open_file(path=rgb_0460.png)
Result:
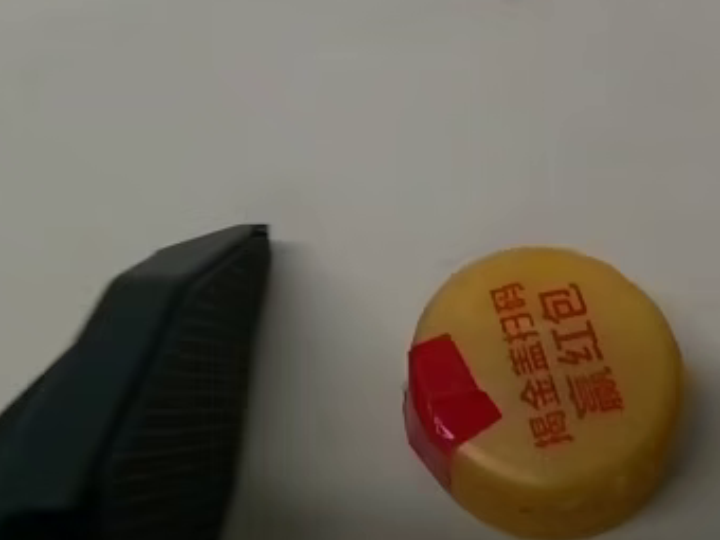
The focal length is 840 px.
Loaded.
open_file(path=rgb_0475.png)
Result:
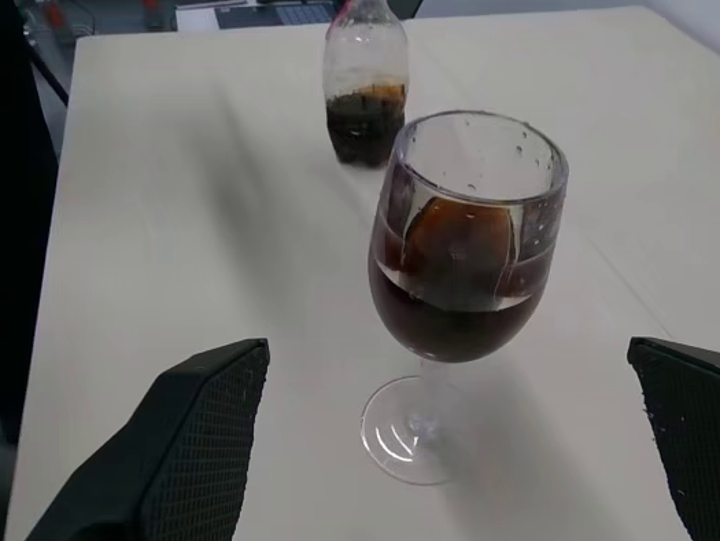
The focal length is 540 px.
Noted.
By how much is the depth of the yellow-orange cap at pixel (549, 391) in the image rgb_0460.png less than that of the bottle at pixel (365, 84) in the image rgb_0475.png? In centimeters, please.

32.0

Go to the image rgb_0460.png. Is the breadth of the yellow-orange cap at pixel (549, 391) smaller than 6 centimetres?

Yes

